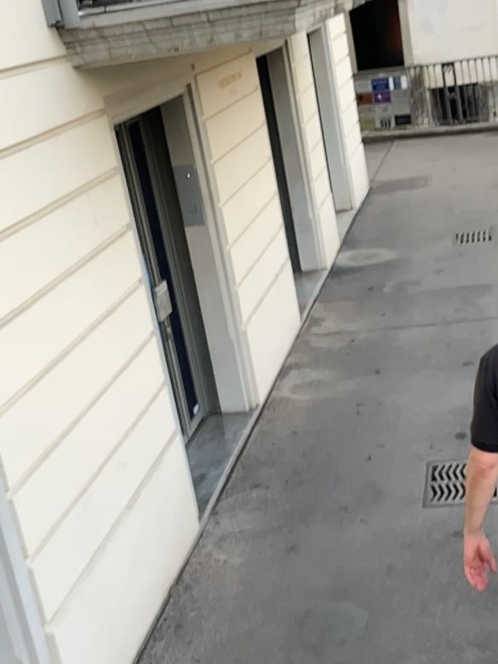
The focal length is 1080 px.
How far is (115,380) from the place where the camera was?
487 cm

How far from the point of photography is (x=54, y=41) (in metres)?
4.60

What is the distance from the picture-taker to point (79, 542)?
4.37 m

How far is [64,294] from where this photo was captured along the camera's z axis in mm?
4428

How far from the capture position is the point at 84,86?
481 centimetres

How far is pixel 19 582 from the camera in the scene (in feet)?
12.6

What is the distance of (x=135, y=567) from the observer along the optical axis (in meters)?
4.87

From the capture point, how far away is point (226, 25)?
4.71 metres
